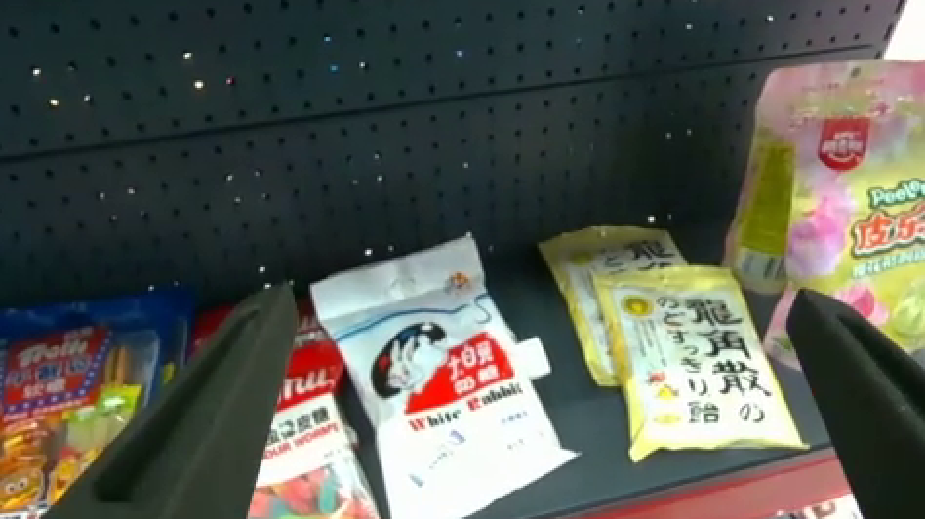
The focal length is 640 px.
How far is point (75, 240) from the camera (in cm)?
52.5
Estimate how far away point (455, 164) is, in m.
0.574
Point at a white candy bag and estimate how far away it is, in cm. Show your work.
Position in the image: (414, 324)
Edge pixels: (368, 411), (514, 341)
Size in the image = sqrt((514 - 368)^2 + (411 - 341)^2) = 162 px
Actual size ≈ 12.4 cm
Distance = focal length * actual size / size in the image = 640 * 12.4 / 162 = 49.0 cm
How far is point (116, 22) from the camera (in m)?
0.437
